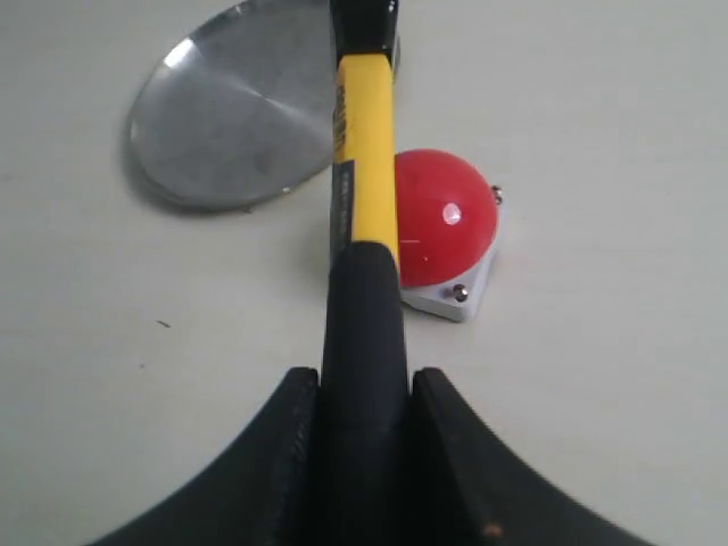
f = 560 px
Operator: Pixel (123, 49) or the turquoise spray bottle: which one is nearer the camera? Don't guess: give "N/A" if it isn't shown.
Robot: N/A
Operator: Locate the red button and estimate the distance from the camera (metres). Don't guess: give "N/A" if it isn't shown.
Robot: (444, 217), 0.313 metres
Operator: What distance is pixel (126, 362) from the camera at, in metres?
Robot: Looks like 0.408 metres.
